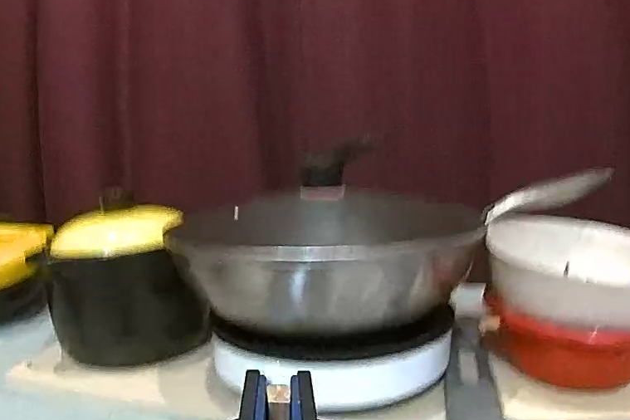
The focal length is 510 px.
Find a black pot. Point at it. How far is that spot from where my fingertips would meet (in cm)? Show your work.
Where the fingertips would meet: at (283, 402), depth ≈ 12.9 cm
Black pot: at (119, 296), depth ≈ 55.5 cm
Ahead = object depth - fingertip depth = 55.5 - 12.9 = 42.6 cm
Right of the fingertips ≈ -18.0 cm
Down from the fingertips ≈ 0.3 cm
Distance = √(ahead² + right² + down²) = √(42.6² + (-18.0)² + 0.3²) = 46.2 cm
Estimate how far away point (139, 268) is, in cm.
55.3
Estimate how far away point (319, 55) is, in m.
0.79
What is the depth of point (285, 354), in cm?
43.2
